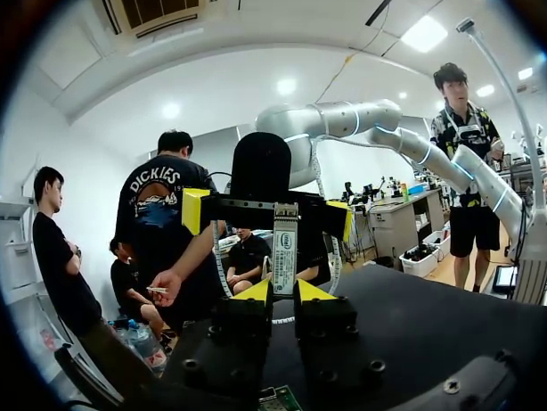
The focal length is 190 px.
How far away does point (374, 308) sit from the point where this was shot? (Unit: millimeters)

Depth: 339 mm.

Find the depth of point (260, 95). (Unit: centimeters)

About 219.2 cm from the camera.

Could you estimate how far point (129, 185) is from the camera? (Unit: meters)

It's 0.559 m away.

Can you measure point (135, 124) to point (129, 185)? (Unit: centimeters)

Estimated: 201.5 cm.

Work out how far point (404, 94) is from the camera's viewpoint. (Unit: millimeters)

Point (404, 94) sits about 2367 mm away.

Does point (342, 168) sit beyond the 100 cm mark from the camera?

Yes

